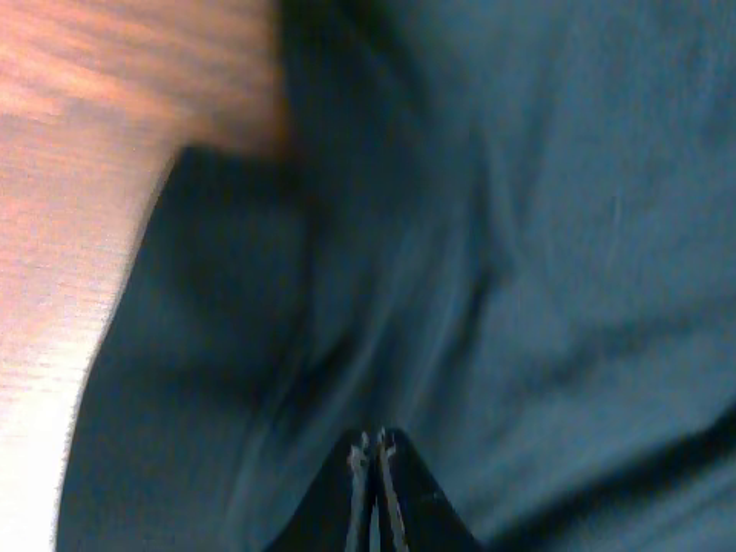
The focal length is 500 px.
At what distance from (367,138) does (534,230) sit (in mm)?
79

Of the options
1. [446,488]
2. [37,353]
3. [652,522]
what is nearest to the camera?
[37,353]

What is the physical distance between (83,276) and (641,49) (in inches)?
9.29

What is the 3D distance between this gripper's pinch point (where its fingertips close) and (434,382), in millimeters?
108

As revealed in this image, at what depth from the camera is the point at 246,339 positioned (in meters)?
0.18

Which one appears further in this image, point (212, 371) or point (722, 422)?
point (722, 422)

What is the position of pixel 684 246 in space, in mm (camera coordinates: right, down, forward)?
(146, -14, 226)

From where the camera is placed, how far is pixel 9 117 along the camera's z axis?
0.16m

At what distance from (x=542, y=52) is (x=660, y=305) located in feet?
0.41

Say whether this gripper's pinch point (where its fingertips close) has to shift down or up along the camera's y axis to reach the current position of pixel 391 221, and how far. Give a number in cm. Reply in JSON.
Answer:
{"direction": "up", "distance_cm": 5.4}

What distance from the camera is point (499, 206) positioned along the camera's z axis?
20.0cm

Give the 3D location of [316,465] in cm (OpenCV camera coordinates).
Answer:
(-1.9, 7.2, 18.8)

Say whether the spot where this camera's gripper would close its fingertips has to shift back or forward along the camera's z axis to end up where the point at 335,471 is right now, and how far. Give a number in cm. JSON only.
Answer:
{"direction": "back", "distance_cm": 2.1}

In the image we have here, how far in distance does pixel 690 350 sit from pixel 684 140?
9.8cm

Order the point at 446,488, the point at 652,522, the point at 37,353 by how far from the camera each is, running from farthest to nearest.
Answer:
the point at 652,522
the point at 446,488
the point at 37,353

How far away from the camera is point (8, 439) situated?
6.43 inches

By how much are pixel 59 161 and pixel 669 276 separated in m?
0.25

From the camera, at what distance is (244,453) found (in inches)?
7.22

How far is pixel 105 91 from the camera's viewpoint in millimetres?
162

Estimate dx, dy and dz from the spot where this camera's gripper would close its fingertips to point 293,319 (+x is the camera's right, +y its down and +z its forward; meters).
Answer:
(-0.028, -0.018, 0.089)

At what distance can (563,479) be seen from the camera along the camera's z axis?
22.0 centimetres

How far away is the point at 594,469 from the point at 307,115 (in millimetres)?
197

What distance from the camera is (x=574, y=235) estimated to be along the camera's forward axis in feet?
0.69

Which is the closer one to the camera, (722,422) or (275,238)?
(275,238)

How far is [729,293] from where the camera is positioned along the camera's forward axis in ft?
0.77

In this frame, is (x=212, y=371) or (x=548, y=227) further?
(x=548, y=227)

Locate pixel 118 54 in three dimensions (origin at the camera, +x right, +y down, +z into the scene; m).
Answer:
(-0.081, -0.072, 0.162)
